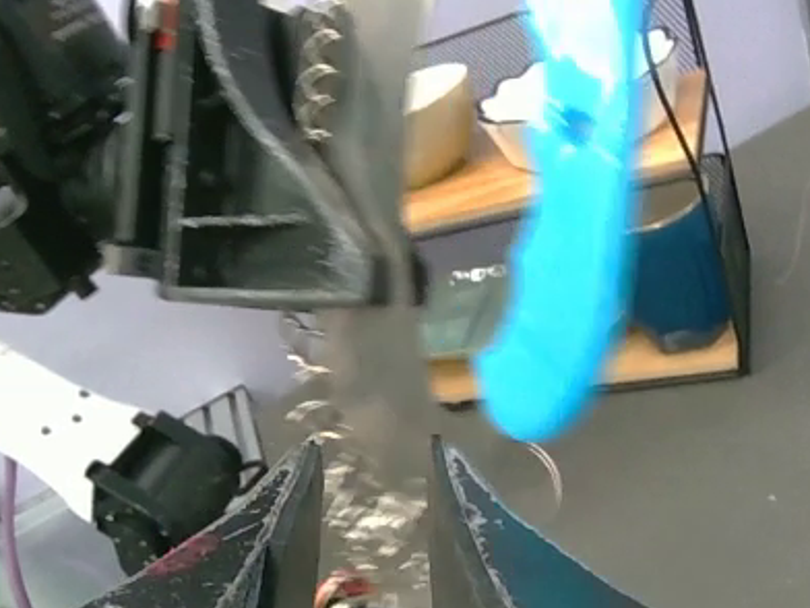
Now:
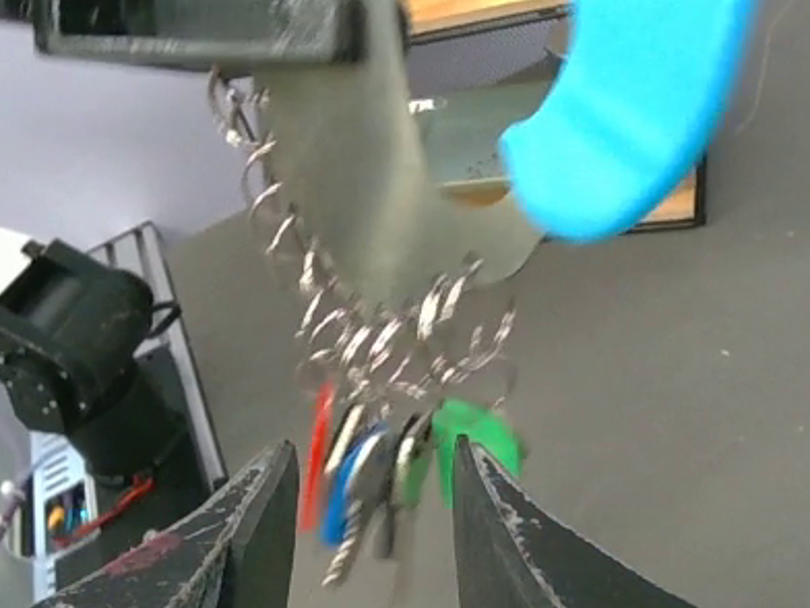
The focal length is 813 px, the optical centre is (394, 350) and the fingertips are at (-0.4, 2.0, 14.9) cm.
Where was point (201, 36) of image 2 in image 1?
[273, 286]
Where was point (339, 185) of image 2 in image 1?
[368, 396]
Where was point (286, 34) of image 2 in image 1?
[332, 285]
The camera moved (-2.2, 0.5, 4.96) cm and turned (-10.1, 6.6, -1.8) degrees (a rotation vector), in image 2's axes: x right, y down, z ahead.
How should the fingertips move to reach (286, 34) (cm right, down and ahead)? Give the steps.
In image 1: (332, 285)
Lens distortion: small
Without the rotation = (332, 285) rotated by (10.1, -6.6, 1.8) degrees = (237, 131)
Shift in y = 131 - 34 = 97 px
Pixels from centre = 131 - 350 = -219 px
Depth = (focal length * move down - pixels from centre * move ahead) / shift = (813 * 0.5 - (-219) * 4.96) / 97 = (406.5 - (-1086.24)) / 97 = 1492.74 / 97 = 15.4 cm
Right of the camera = (x - centre x) * depth / focal length = (286 - 394) * 15.4 / 813 = -2.0 cm
Down from the camera = (y - centre y) * depth / focal length = (34 - 350) * 15.4 / 813 = -6.0 cm
From the fingertips = (right, down, depth) - fingertips = (-2.0, -6.0, 15.4) - (-0.4, 2.0, 14.9) = (-1.6, -8.0, 0.5) cm
Is that point where the fingertips would close? no
